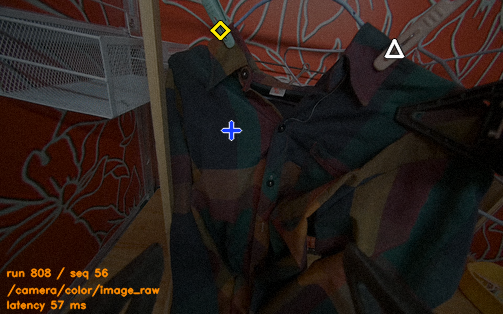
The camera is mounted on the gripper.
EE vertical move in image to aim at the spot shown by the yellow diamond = Up.
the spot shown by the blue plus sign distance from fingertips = 19.9 centimetres.
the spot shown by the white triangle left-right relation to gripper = Right.
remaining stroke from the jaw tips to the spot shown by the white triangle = 11.9 centimetres.
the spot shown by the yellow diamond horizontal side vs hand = Left.
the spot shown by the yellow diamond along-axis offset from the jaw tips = 17.4 centimetres.
